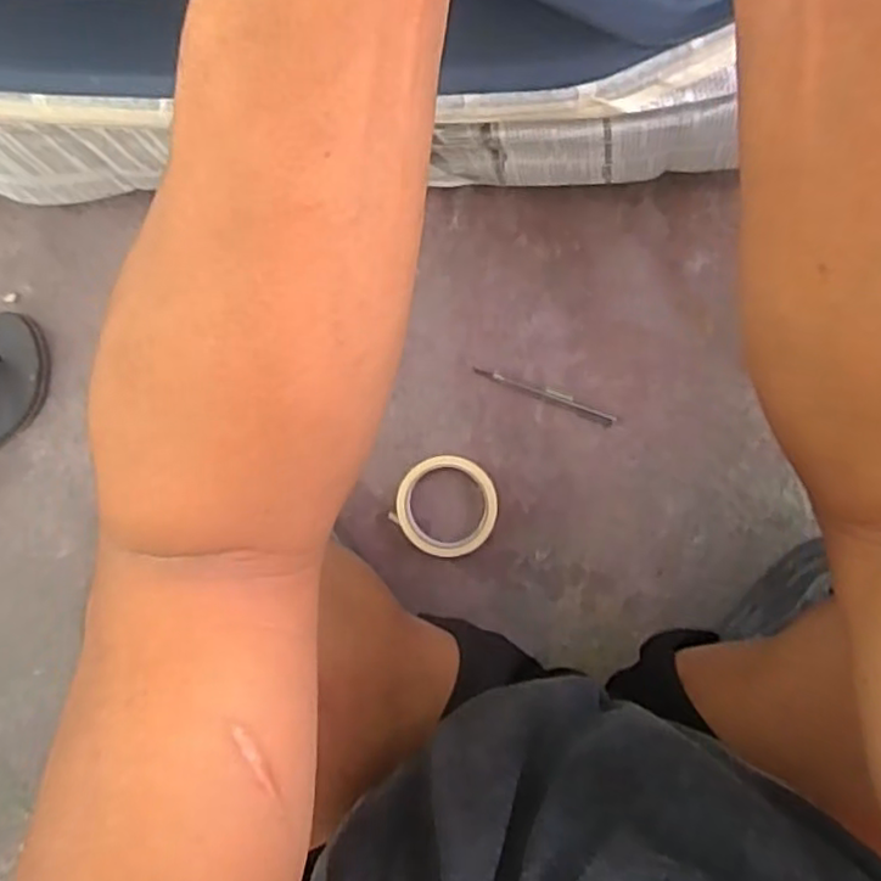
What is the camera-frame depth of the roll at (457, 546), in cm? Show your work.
Edge pixels: (388, 513), (497, 513)
True span parallel to the image plane ≈ 10.8 cm
Span in pixels = 497 - 388 = 109 px
Focal length ≈ 770 px
Depth = focal length * true span / span in pixels = 770 * 10.8 / 109 = 76.3 cm
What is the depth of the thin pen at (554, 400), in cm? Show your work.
Edge pixels: (473, 366), (616, 423)
True span parallel to the image plane ≈ 15.0 cm
Span in pixels = sqrt((616 - 473)^2 + (423 - 366)^2) = 154 px
Depth = focal length * true span / span in pixels = 770 * 15.0 / 154 = 75.0 cm
